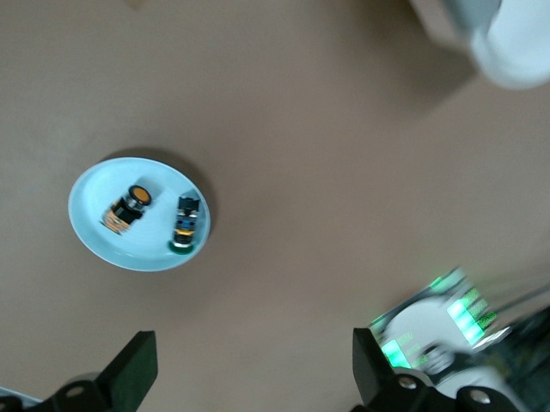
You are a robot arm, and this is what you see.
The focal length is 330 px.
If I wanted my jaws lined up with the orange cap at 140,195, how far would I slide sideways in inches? It's 6.8 inches left.
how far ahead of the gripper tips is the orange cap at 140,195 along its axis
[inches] Roughly 11.1 inches.
